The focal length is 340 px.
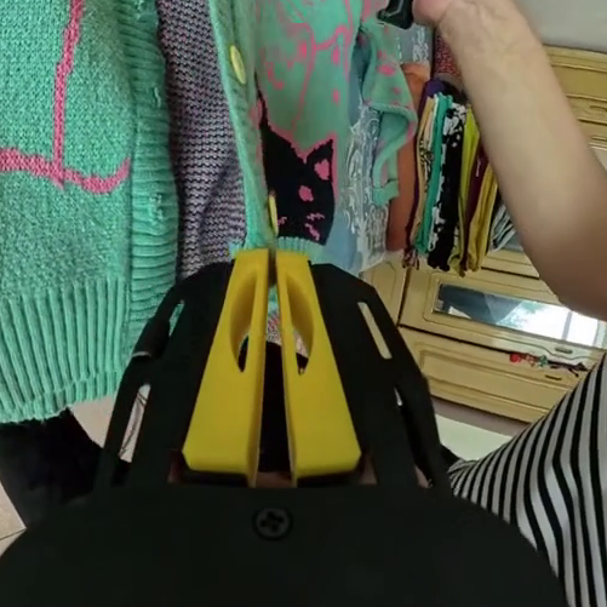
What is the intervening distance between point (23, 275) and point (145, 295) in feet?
0.278

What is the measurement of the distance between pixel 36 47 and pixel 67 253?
11.0cm

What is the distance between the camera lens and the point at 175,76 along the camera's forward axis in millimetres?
187

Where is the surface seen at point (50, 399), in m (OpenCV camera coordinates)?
(-0.153, 0.063, 0.169)

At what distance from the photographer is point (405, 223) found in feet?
2.640

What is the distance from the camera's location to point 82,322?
176 millimetres

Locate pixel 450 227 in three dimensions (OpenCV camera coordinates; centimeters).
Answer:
(35.5, -17.6, 76.7)

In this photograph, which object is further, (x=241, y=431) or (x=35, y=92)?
(x=35, y=92)

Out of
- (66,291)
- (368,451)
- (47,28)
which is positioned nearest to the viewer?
(368,451)

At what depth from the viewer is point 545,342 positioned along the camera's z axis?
1635 mm

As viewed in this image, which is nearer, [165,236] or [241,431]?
[241,431]

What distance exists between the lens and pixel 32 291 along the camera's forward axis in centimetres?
14.2

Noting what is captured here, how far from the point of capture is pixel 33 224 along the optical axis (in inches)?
5.34

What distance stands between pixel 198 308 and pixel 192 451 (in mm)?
42

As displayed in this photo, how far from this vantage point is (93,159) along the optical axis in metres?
0.151

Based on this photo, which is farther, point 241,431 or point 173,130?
point 173,130

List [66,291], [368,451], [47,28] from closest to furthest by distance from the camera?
[368,451] → [47,28] → [66,291]

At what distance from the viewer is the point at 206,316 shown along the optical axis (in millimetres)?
92

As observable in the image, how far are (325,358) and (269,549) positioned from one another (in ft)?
0.155

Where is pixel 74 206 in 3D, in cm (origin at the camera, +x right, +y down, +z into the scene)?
(-12.4, -5.0, 15.3)

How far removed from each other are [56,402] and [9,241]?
0.106 m

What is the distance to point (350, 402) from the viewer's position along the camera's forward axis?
3.01 inches

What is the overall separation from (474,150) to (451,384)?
1.656 meters
